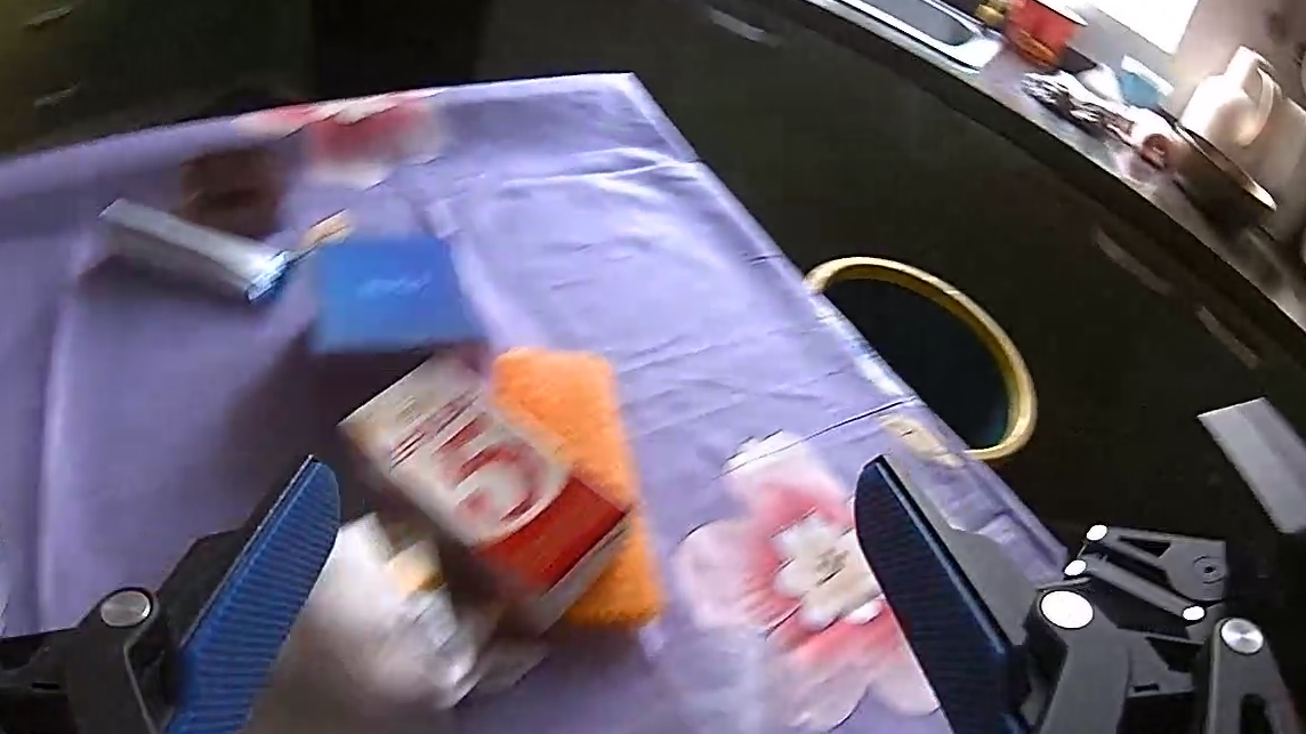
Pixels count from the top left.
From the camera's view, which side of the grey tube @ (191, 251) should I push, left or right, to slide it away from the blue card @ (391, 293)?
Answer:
Right
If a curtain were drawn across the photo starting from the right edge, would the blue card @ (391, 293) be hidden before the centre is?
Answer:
No
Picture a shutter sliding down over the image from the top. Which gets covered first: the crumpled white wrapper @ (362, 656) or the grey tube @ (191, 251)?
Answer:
The grey tube
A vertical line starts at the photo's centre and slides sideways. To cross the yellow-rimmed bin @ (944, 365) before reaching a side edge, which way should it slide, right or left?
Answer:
Right
